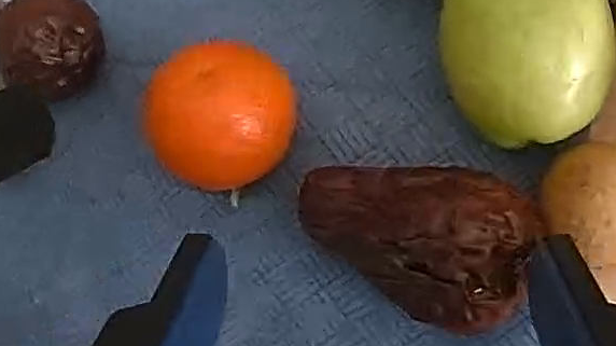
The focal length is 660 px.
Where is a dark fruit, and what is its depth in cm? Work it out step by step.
Location: (443, 240)
Opposite edges: (393, 302), (437, 168)
Span in pixels = √((437 - 393)² + (302 - 168)²) = 141 px
Actual span ≈ 3.0 cm
Depth = focal length · actual span / span in pixels = 660 · 3.0 / 141 = 14.0 cm
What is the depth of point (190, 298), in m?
0.095
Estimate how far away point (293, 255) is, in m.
0.159
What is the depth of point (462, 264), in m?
0.126
